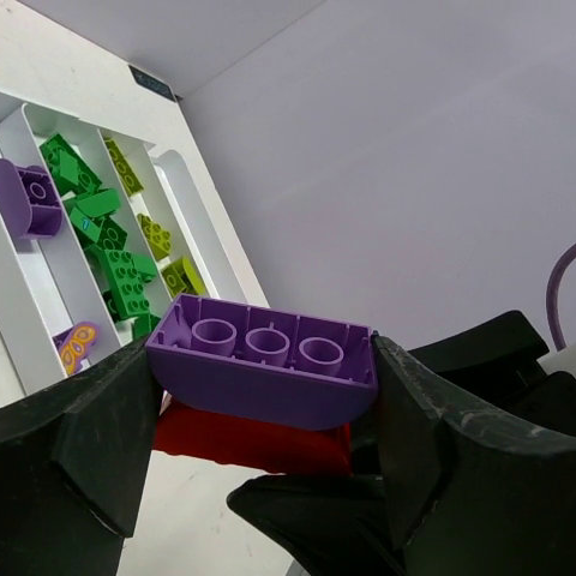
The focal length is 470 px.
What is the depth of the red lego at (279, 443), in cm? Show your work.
Physical span ≈ 5.7 cm
Edges: (157, 426), (349, 454)
Apparent span = √((349 - 157)² + (454 - 426)²) = 194 px
Depth = focal length × physical span / apparent span = 470 × 5.7 / 194 = 13.8 cm
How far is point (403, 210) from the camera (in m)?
0.756
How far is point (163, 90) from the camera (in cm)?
76.2
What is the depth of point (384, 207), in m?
0.765
